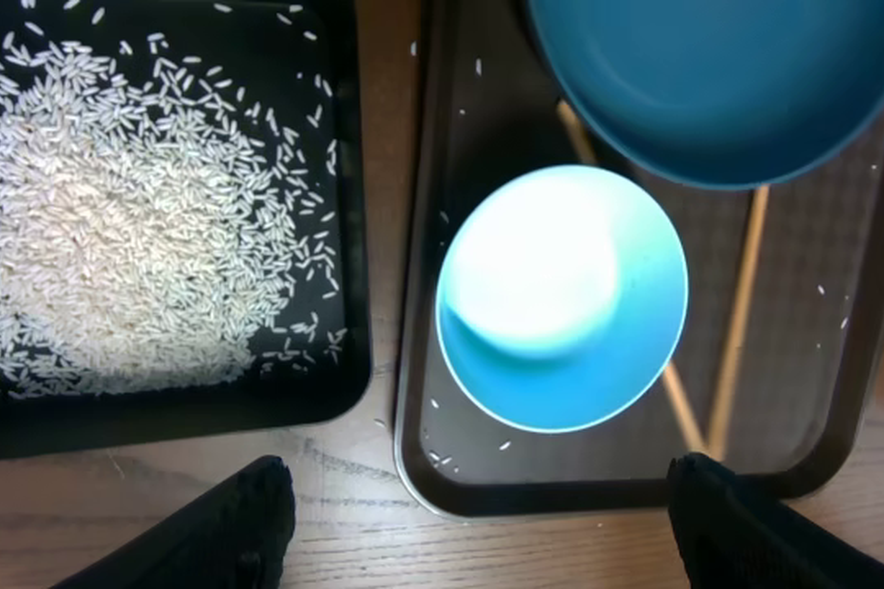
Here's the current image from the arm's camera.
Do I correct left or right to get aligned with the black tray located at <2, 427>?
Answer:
left
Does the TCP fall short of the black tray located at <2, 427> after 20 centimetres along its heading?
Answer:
No
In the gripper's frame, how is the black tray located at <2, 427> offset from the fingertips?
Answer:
19.5 centimetres left; 7.2 centimetres down; 9.9 centimetres forward
